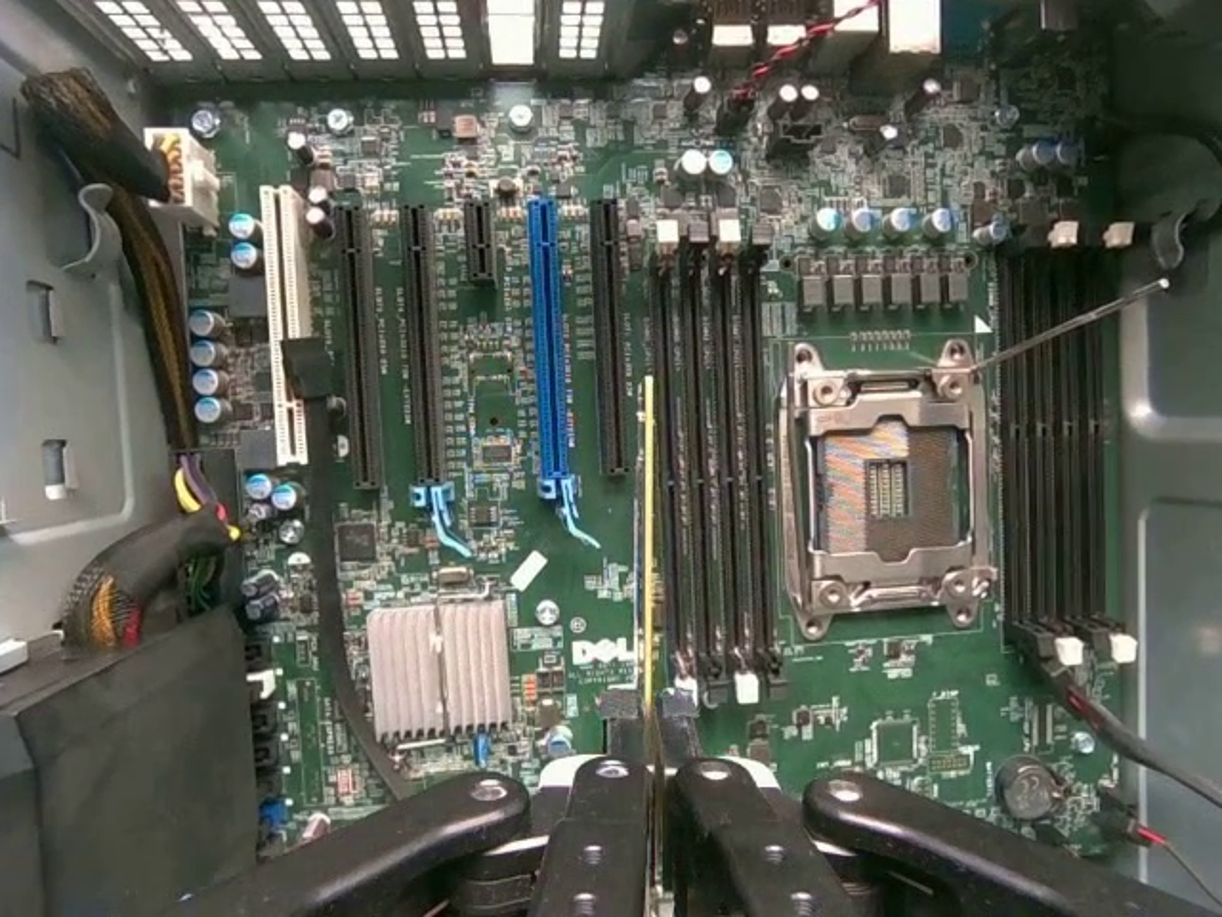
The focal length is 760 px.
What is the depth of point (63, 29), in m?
0.194
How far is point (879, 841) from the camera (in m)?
0.092
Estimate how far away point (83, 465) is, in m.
0.194
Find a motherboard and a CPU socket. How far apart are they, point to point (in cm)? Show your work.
Motherboard: at (766, 277), depth ≈ 25.7 cm
CPU socket: at (881, 447), depth ≈ 26.1 cm
Difference in the image plane ≈ 7.1 cm
Depth difference = 26.1 - 25.7 = 0.4 cm
Distance = sqrt(difference in the image plane^2 + depth difference^2) = sqrt(7.1^2 + 0.4^2) = 7.1 cm
